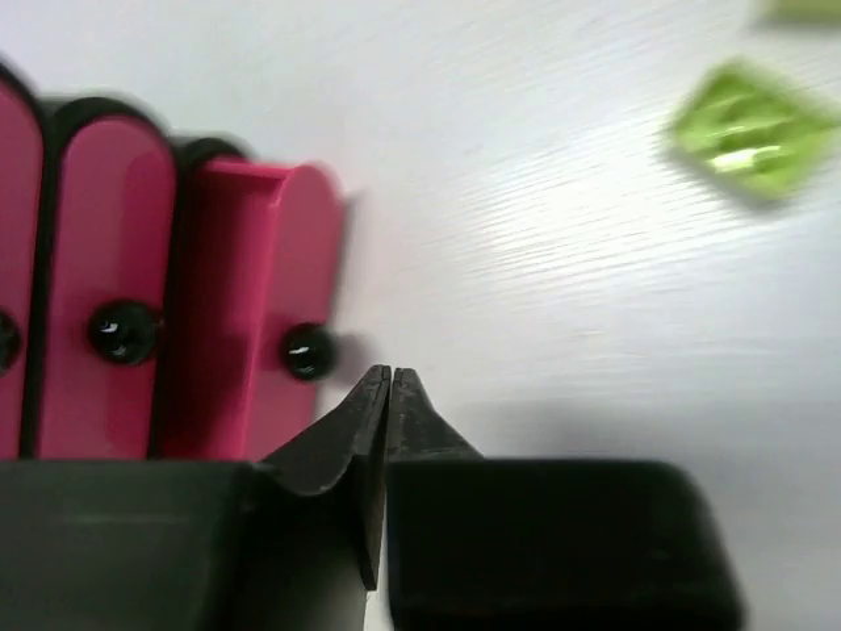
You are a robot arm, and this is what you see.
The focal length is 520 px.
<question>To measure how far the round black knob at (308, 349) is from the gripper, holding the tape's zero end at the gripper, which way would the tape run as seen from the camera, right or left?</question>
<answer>left</answer>
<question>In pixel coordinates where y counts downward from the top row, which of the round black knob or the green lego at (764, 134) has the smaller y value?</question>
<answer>the green lego</answer>
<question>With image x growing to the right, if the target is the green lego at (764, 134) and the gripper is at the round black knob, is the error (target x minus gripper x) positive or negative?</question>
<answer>positive</answer>
